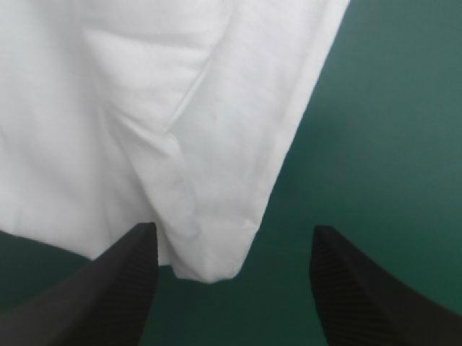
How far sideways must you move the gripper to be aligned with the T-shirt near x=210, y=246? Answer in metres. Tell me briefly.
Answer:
To be in line with the T-shirt near x=210, y=246, the fingertips should slide 0.010 metres left.
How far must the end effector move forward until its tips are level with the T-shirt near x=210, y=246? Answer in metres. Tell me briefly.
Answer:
To be level with the T-shirt near x=210, y=246, the gripper must still advance 0.029 metres.
